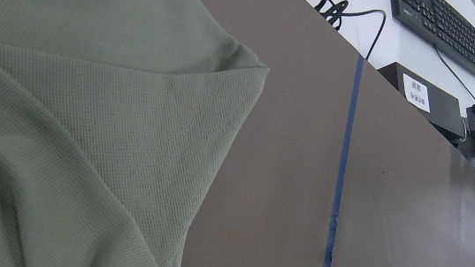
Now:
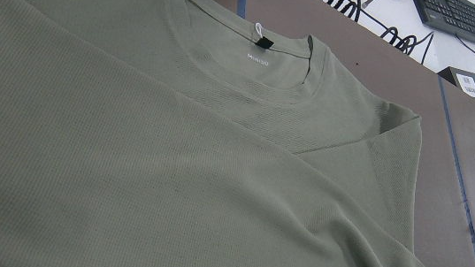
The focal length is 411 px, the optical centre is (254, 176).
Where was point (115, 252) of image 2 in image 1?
out of view
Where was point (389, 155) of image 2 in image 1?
[197, 106]
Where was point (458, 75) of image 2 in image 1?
[406, 77]
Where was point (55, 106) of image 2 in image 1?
out of view
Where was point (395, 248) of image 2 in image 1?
[128, 239]
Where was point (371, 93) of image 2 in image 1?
[217, 24]
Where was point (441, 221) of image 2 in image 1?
[274, 230]
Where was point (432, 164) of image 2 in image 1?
[295, 152]
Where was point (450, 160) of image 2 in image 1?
[331, 158]
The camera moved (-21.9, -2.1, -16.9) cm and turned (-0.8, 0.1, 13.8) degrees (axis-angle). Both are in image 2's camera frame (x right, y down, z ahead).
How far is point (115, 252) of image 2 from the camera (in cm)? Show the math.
Match in image 1: out of view, so can't triangulate
Depth by eye ≈ 27.0 cm
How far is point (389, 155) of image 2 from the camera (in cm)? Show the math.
Match in image 1: (197, 106)
Lens distortion: small
Corrected for the turn = (197, 106) rotated by (0.8, -0.1, -13.8) degrees = (180, 116)
Shift in x = 180 - 389 = -209 px
Pixels from centre = 180 - 254 = -74 px
Depth = (focal length · move right - pixels from centre · move ahead) / shift = (411 · (-21.9) - (-74) · (-16.9)) / (-209) = (-9000.9 - 1250.6) / (-209) = -10251.5 / (-209) = 49.1 cm
